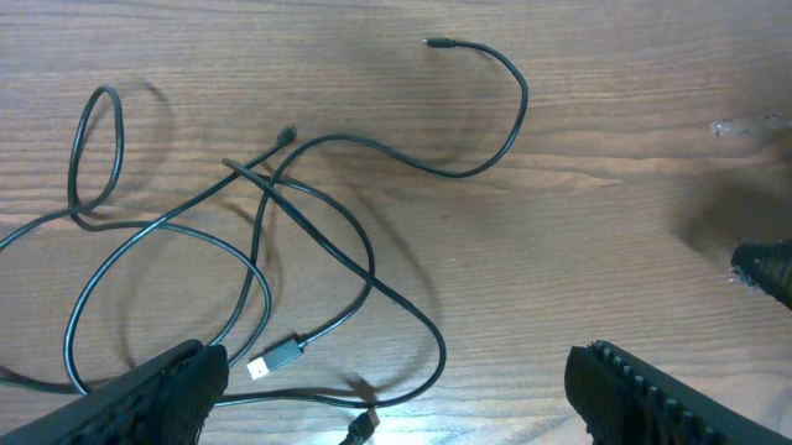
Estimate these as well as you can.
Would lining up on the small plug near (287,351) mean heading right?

No

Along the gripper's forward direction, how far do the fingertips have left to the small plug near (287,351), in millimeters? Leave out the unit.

153

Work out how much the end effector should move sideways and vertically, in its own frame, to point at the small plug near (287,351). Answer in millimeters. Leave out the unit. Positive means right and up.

(-82, -144)

